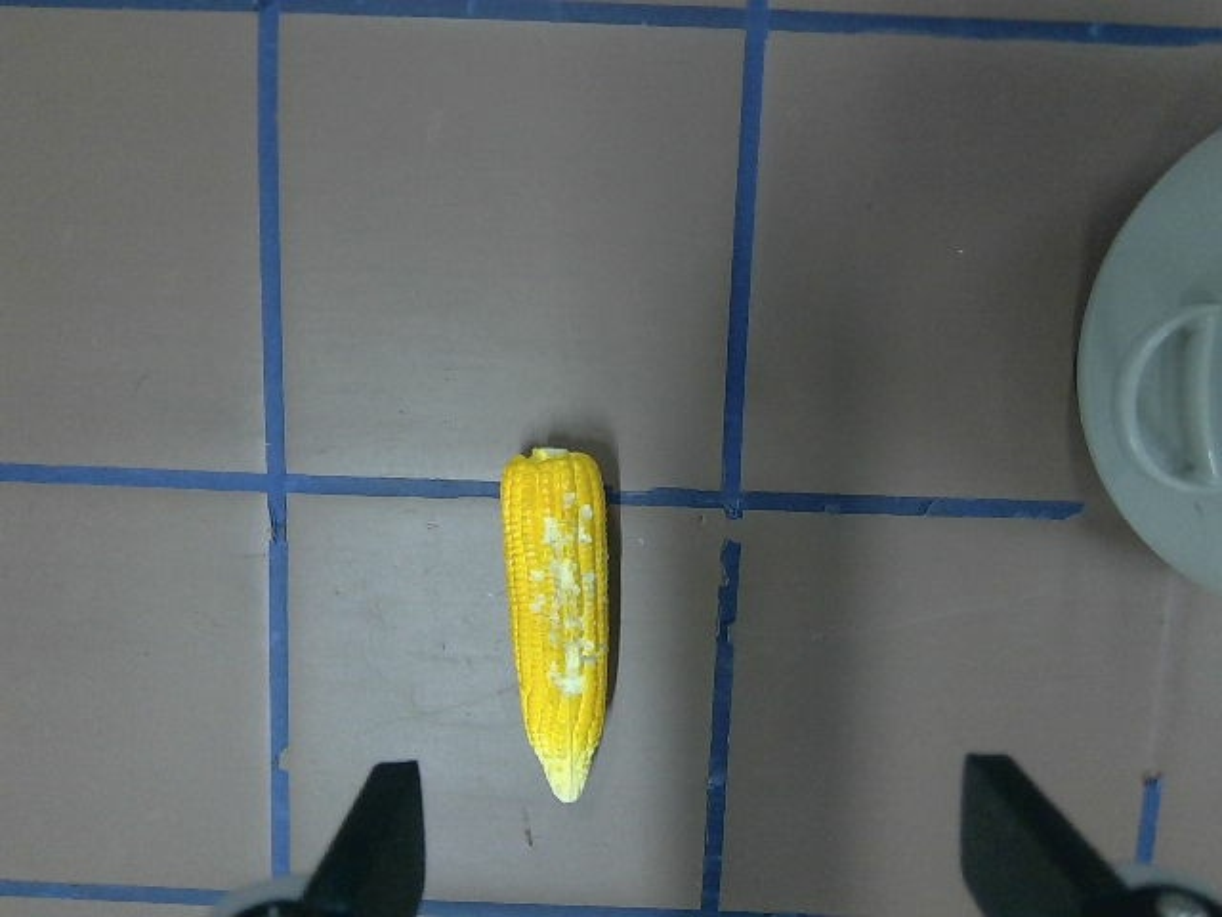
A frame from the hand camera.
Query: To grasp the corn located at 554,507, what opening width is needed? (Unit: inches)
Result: 1.8 inches
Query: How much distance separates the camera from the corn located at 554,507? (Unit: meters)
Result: 0.414 meters
